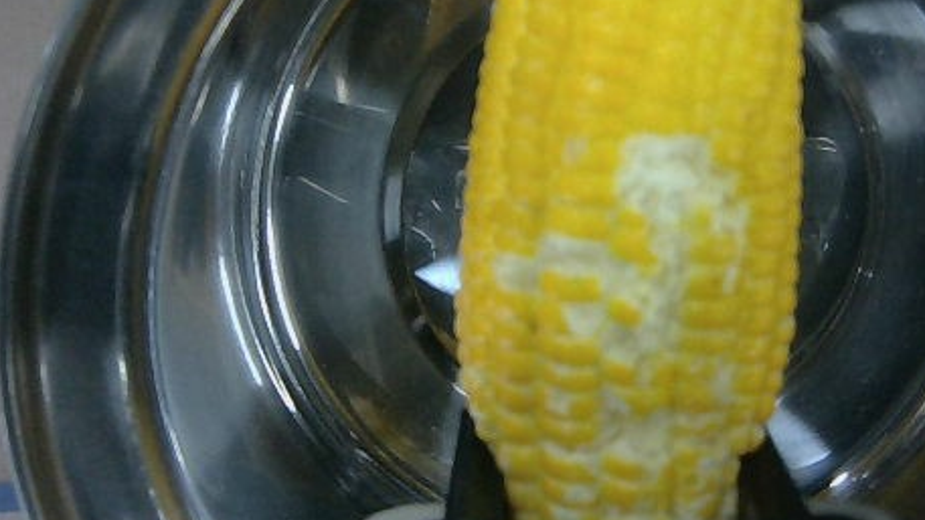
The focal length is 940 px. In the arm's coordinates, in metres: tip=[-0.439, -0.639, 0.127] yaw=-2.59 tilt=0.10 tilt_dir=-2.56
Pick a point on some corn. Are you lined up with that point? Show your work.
Corn: pixel (630, 233)
Spot straight below the gripper: (606, 461)
Gap right in the image: about -0.002 m
Gap up in the image: about 0.047 m
Image right, in the arm's axes = (cos(yaw), sin(yaw)) = (cos(-2.59), sin(-2.59)) = (-0.852, -0.524)
Image up, in the arm's axes = (-sin(yaw), cos(yaw)) = (0.524, -0.852)
Move = gap right * image right + gap up * image up = -0.002 * (-0.852, -0.524) + 0.047 * (0.524, -0.852) = (0.026, -0.039) m
Target = tip + move = (-0.439, -0.639) + (0.026, -0.039) = (-0.413, -0.678) m
Length of the move = sqrt(0.026^2 + (-0.039)^2) = 0.047 m
Lined up (within 0.02 m)? 0.047 >= 0.02, so no
